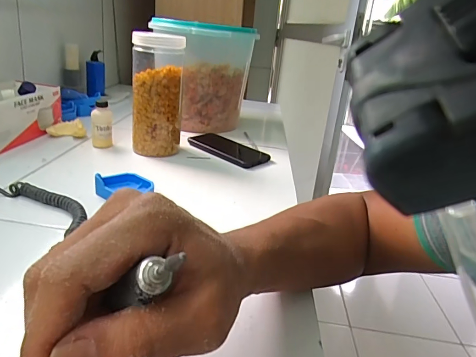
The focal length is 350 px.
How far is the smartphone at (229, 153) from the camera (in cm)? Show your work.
Opposite edges: (190, 137), (264, 164)
Real size parallel to the image plane ≈ 15.6 cm
Apparent size = √((264 - 190)² + (164 - 137)²) = 79 px
Distance from the camera = focal length · real size / apparent size = 350 · 15.6 / 79 = 69.1 cm
